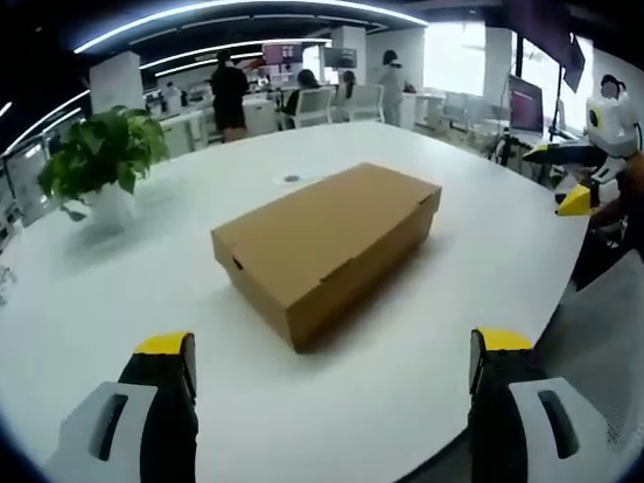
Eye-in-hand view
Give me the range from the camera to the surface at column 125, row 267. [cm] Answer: 36.1 centimeters
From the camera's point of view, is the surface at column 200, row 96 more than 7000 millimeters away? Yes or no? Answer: No
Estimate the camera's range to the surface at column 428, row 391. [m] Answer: 0.198 meters
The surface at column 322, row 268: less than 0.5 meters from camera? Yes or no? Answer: Yes
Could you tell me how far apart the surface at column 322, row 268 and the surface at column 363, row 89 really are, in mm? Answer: 3201 millimeters
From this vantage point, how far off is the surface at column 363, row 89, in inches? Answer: 106.1 inches
